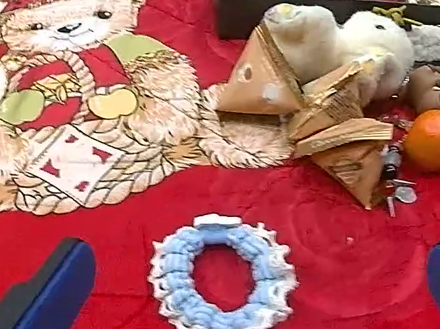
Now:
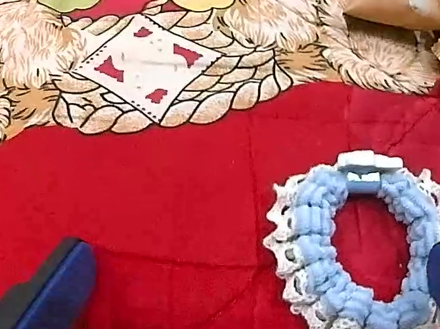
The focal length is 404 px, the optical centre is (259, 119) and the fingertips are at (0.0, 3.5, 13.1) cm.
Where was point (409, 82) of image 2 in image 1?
[267, 158]
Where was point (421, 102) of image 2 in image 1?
[275, 172]
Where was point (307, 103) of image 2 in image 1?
[183, 184]
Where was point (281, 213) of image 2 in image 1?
[159, 259]
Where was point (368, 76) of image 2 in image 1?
[232, 157]
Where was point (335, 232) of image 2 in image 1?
[193, 270]
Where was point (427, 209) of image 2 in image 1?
[261, 248]
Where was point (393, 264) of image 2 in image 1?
[241, 287]
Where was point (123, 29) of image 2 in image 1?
[58, 137]
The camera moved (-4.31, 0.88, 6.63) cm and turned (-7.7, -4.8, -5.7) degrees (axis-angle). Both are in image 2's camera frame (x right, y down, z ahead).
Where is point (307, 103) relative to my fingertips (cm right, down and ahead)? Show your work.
In image 1: (183, 184)
Lens distortion: small
Corrected for the turn = (183, 184) rotated by (7.7, 4.8, 5.7) degrees = (215, 123)
Parallax in x = 215 - 307 = -92 px
Pixels from centre = 215 - 259 = -44 px
Depth = (focal length * move right - pixels from centre * move ahead) / parallax = (404 * (-4.31) - (-44) * 6.63) / (-92) = (-1741.24 - (-291.72)) / (-92) = -1449.52 / (-92) = 15.8 cm
Right of the camera = (x - centre x) * depth / focal length = (307 - 259) * 15.8 / 404 = 1.9 cm
Down from the camera = (y - centre y) * depth / focal length = (103 - 119) * 15.8 / 404 = -0.6 cm
Offset = (right, down, depth) - fingertips = (1.9, -0.6, 15.8) - (0.0, 3.5, 13.1) = (1.9, -4.1, 2.7) cm
Would closing now pinch that exact spot? no
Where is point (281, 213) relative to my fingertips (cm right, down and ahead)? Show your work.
In image 1: (159, 259)
Lens distortion: too large to triangulate
Depth by eye ≈ 12.0 cm
Right of the camera = (x - centre x) * depth / focal length = (281 - 259) * 12.0 / 404 = 0.7 cm
Down from the camera = (y - centre y) * depth / focal length = (213 - 119) * 12.0 / 404 = 2.8 cm
Offset = (right, down, depth) - fingertips = (0.7, 2.8, 12.0) - (0.0, 3.5, 13.1) = (0.7, -0.7, -1.1) cm
Would closing now pinch that exact spot? yes
